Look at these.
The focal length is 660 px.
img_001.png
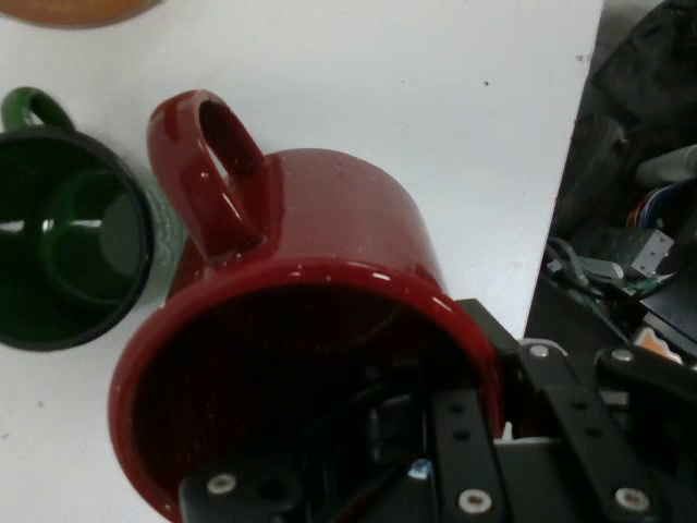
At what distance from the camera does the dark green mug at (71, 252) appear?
33.5 cm
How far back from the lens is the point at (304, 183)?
17.6 cm
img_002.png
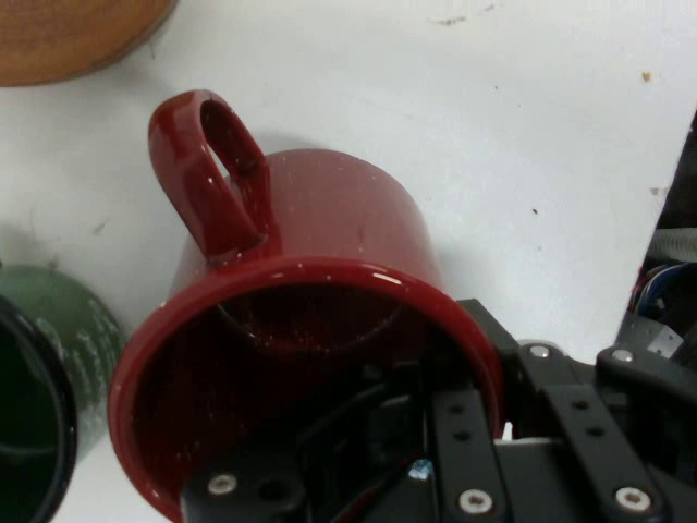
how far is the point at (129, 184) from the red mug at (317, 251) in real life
14.6 cm
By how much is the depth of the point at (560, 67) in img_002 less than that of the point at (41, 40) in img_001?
8.1 cm
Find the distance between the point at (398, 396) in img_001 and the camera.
14.3 cm
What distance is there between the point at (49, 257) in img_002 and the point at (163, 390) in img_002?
10.8 cm
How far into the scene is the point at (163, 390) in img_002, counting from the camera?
17.9 cm
